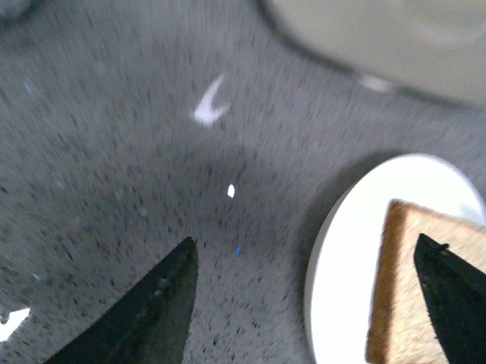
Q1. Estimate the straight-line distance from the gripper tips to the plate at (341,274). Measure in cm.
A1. 11.0 cm, roughly.

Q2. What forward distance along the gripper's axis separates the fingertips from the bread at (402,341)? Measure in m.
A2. It's 0.048 m.

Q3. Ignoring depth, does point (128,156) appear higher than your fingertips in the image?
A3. Yes.

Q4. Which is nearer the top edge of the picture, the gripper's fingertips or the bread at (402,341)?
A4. The gripper's fingertips are closer to the top edge than the bread at (402,341).

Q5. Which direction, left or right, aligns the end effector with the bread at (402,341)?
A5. Right, as far as I can tell.

